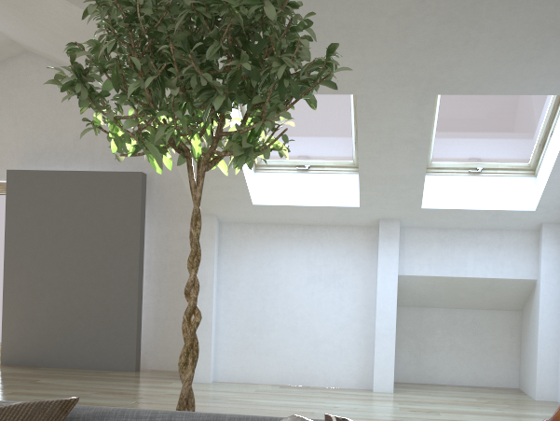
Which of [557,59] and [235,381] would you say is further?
[235,381]

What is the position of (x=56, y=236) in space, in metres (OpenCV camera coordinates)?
(-2.55, 0.30, 9.40)

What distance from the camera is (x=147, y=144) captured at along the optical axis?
2228 millimetres

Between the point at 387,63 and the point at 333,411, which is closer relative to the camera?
the point at 387,63

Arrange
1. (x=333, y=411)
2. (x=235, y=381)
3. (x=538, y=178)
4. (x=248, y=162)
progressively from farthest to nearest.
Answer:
1. (x=235, y=381)
2. (x=538, y=178)
3. (x=333, y=411)
4. (x=248, y=162)

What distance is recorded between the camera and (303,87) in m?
2.37

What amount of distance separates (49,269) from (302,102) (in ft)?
12.7

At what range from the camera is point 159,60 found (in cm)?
227

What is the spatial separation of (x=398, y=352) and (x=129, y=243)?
10.6ft

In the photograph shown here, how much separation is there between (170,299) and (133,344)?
69cm

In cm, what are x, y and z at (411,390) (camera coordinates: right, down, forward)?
(134, 183, 833)

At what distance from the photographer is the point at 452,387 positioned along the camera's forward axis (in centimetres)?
872

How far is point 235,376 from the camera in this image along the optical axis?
846 centimetres

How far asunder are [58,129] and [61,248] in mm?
1464

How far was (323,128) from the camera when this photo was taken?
7607mm

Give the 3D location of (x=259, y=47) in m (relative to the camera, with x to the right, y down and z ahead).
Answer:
(-0.05, -0.41, 2.18)

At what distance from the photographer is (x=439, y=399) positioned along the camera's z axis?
7.66 m

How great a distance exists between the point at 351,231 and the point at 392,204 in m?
0.65

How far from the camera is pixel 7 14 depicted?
25.1 ft

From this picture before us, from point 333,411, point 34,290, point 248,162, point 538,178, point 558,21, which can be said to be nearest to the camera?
point 248,162

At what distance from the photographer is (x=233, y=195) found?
807cm

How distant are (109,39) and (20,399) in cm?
512
